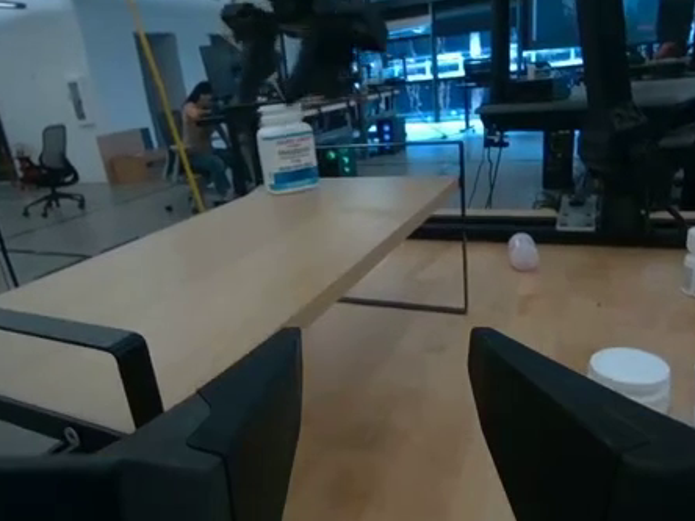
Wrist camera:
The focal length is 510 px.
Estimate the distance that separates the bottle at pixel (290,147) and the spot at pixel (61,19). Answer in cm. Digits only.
561.6
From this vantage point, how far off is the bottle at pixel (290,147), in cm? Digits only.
47.9
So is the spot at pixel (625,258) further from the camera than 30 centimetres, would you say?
yes
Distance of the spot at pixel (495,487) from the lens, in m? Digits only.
0.308
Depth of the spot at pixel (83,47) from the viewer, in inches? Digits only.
195.8
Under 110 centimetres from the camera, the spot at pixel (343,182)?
yes
